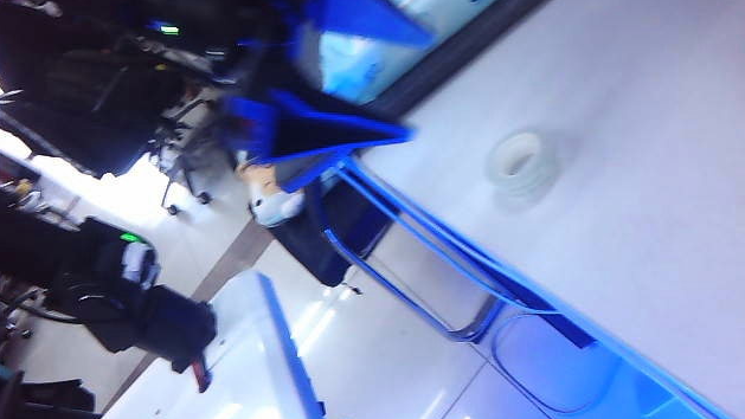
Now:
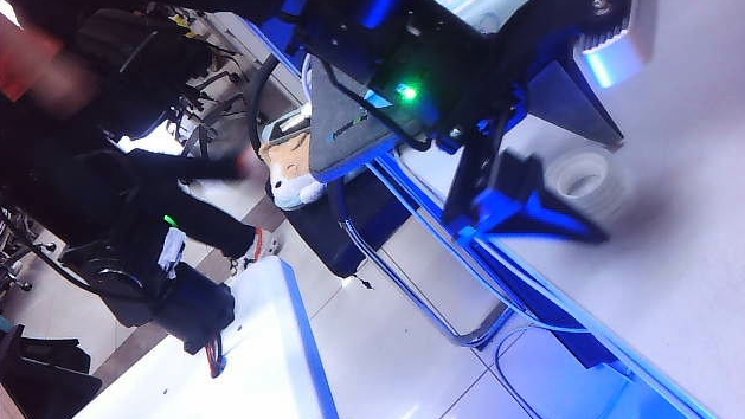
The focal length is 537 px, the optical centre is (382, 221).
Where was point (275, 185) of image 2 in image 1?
[255, 203]
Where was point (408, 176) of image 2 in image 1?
[373, 179]
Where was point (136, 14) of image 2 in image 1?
[105, 53]
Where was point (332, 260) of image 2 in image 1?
[319, 270]
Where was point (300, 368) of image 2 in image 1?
[281, 372]
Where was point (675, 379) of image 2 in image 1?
[615, 333]
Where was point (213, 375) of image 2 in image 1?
[201, 390]
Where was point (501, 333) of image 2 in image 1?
[495, 324]
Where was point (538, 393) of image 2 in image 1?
[536, 379]
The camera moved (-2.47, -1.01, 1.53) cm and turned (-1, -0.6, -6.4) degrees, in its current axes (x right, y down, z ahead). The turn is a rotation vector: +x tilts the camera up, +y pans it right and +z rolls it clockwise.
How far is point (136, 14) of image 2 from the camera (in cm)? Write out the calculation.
Same point in image 1: (105, 53)
Lens distortion: small
Without the rotation = (105, 53) rotated by (1, 0.6, 6.4) degrees = (131, 14)
Shift in x = 131 - 136 = -5 px, too small to triangulate
Depth by eye ≈ 237.8 cm
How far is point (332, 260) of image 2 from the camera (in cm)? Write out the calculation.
Same point in image 1: (319, 270)
Lens distortion: small
Without the rotation = (319, 270) rotated by (1, 0.6, 6.4) degrees = (320, 254)
Shift in x = 320 - 332 = -12 px
Pixels from centre = 320 - 382 = -62 px
Depth = (focal length · move right - pixels from centre · move ahead) / shift = (537 · (-2.47) - (-62) · 1.53) / (-12) = (-1326.39 - (-94.86)) / (-12) = -1231.53 / (-12) = 102.6 cm
